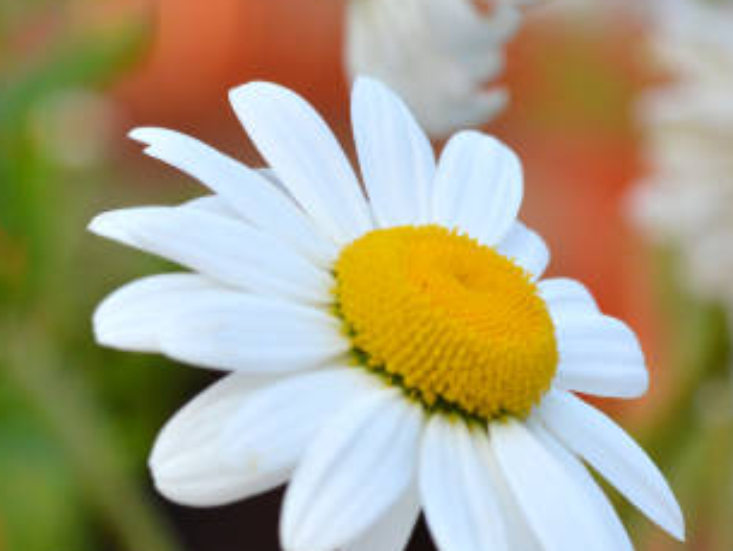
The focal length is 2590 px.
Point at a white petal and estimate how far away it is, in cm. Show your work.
Position in the image: (219, 251)
Edge pixels: (97, 217), (332, 285)
Size in the image = √((332 - 97)² + (285 - 217)²) = 245 px
Actual size ≈ 1.9 cm
Depth = focal length · actual size / size in the image = 2590 · 1.9 / 245 = 20.1 cm
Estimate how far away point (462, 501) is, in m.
0.189
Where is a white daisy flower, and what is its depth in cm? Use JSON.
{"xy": [392, 369], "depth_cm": 19.9}
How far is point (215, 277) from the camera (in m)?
0.196
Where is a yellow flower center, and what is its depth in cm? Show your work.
Position in the image: (448, 321)
Edge pixels: (340, 253), (546, 386)
Size in the image = √((546 - 340)² + (386 - 253)²) = 245 px
Actual size ≈ 1.9 cm
Depth = focal length · actual size / size in the image = 2590 · 1.9 / 245 = 20.1 cm
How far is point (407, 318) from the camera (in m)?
0.198
